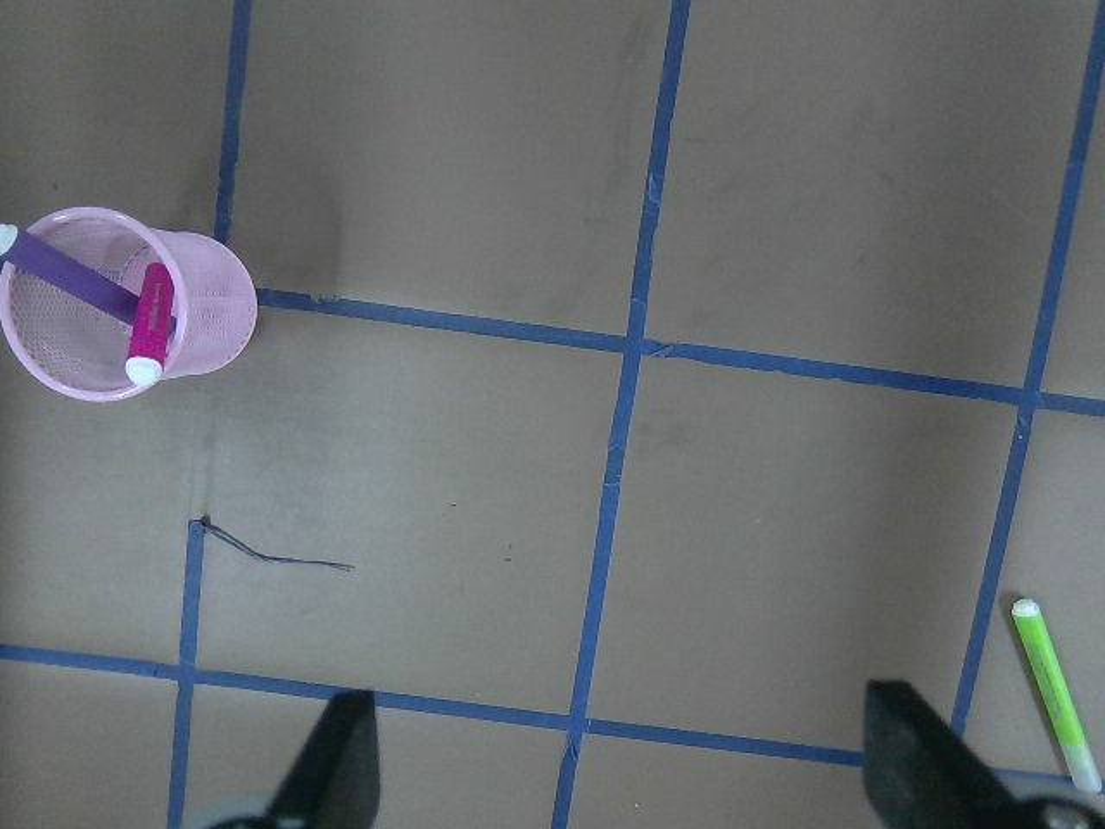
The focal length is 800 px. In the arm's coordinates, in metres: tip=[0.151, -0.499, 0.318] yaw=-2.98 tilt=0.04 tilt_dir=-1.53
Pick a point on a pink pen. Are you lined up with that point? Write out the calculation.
Pink pen: pixel (147, 349)
Where the gripper would land: (578, 477)
Error right in the picture ≈ -0.193 m
Error up in the picture ≈ 0.079 m
Picture right, in the arm's axes = (cos(yaw), sin(yaw)) = (cos(-2.98), sin(-2.98)) = (-0.987, -0.161)
Picture up, in the arm's axes = (-sin(yaw), cos(yaw)) = (0.161, -0.987)
Move = error right × picture right + error up × picture up = -0.193 × (-0.987, -0.161) + 0.079 × (0.161, -0.987) = (0.203, -0.047) m
Goal = tip + move = (0.151, -0.499) + (0.203, -0.047) = (0.354, -0.546) m
Distance to move = √(0.203² + (-0.047)²) = 0.208 m
Lined up (within 0.02 m)? 0.208 ≥ 0.02, so no
